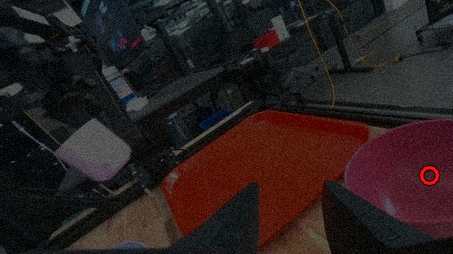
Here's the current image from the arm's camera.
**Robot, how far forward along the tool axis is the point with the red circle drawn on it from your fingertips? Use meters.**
0.181m

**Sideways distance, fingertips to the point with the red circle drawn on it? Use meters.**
0.183m right

